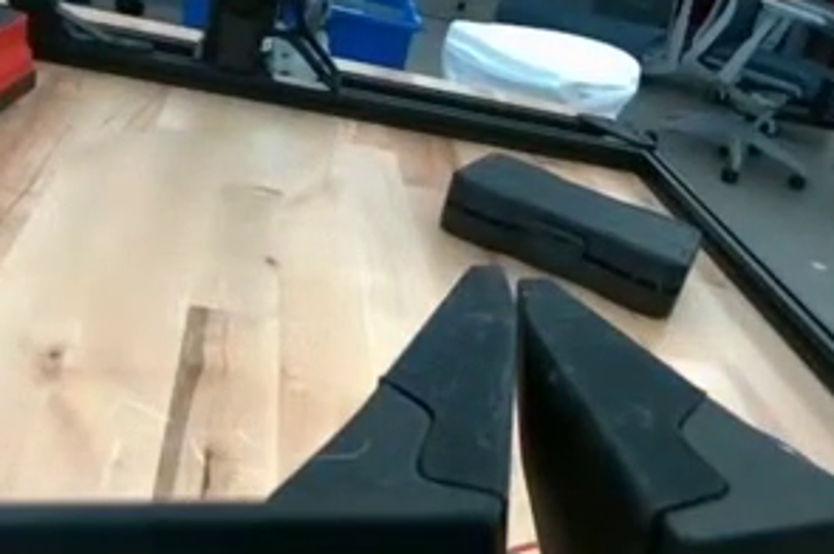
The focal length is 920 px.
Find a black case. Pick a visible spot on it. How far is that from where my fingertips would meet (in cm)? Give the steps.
Where the fingertips would meet: at (517, 311), depth ≈ 10.9 cm
Black case: at (527, 216), depth ≈ 57.4 cm
Forward = object depth − fingertip depth = 57.4 − 10.9 = 46.5 cm
Right of the fingertips ≈ 5.1 cm
Down from the fingertips ≈ 2.0 cm
Straight-line distance = √(forward² + right² + down²) = √(46.5² + 5.1² + 2.0²) = 46.8 cm
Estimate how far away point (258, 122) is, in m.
0.697
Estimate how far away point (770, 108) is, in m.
3.654
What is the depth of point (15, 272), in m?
0.430
